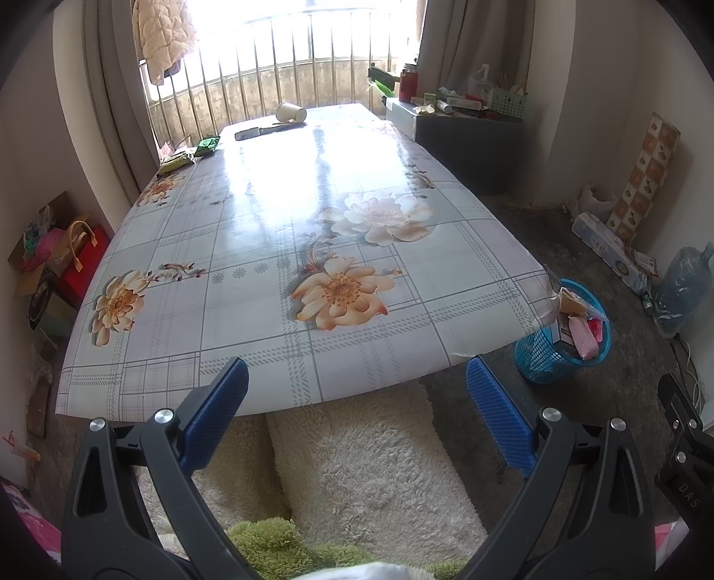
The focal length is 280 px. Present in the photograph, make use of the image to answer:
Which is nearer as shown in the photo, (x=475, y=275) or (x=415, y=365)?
(x=415, y=365)

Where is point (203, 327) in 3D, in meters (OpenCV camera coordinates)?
(-0.142, 0.040, 0.219)

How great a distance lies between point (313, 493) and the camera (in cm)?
15.7

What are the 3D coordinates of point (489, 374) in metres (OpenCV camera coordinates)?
(0.050, 0.034, 0.093)

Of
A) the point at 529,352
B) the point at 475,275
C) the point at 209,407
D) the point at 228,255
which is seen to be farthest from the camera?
the point at 529,352

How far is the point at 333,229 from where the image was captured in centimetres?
30.3

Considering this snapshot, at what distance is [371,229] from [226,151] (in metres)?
0.441

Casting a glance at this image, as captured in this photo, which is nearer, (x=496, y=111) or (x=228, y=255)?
(x=228, y=255)

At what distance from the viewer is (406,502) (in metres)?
0.146

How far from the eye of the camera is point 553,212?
3.832 feet

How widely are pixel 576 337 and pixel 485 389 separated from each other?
0.545 m

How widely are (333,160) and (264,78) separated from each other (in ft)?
6.389

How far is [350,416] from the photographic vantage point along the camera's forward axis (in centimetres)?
18.6

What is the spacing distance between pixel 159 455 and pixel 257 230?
29.1 centimetres

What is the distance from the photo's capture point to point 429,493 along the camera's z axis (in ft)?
0.500

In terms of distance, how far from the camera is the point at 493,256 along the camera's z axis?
0.874ft

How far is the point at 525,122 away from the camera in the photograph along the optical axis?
101.1 centimetres
